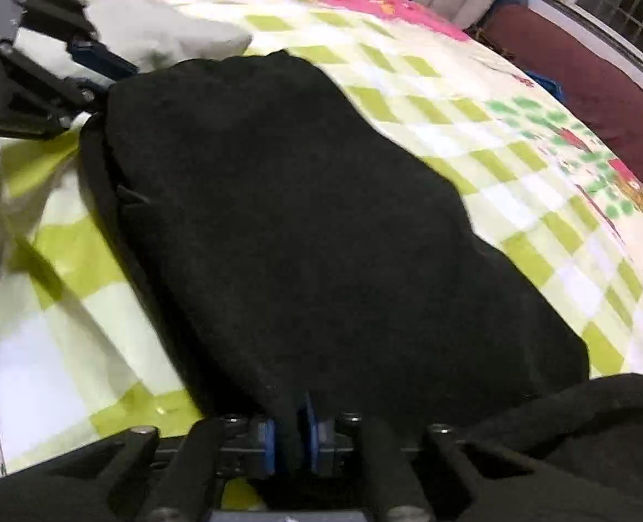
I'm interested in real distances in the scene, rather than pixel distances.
distance from point (97,278) to point (240,439) is roughly 11 centimetres
Seen from the camera, point (522,226) lies at a depth of 36 centimetres.
The vector from point (551,293) to point (603,97) has a length of 197 centimetres.
Of point (464,55) and point (244,334), the shallower in depth is point (244,334).
From the viewpoint of this photo, point (603,97) is 156 centimetres away.
Between point (240,439) and point (97,278), the one closer to the camera is point (240,439).
distance from point (464,55) to point (244,334) is roughly 95 centimetres
From the viewpoint of this photo, point (551,293) is 31 centimetres away.
